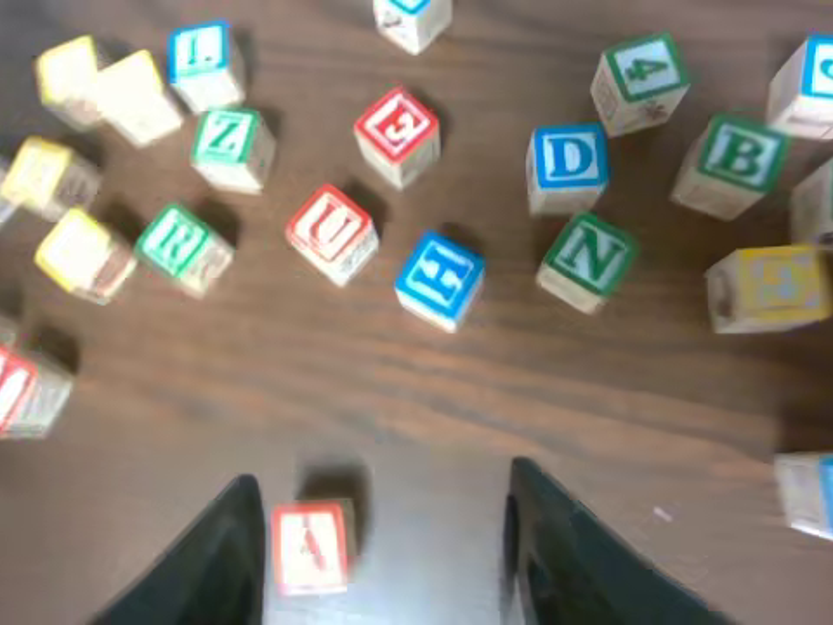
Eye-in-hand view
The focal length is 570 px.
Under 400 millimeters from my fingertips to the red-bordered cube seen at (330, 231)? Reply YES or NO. YES
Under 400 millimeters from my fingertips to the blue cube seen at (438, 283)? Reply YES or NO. YES
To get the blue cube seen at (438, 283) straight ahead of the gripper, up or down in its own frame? down
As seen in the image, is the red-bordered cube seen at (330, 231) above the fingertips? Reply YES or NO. YES
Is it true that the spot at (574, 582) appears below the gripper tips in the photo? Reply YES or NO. YES
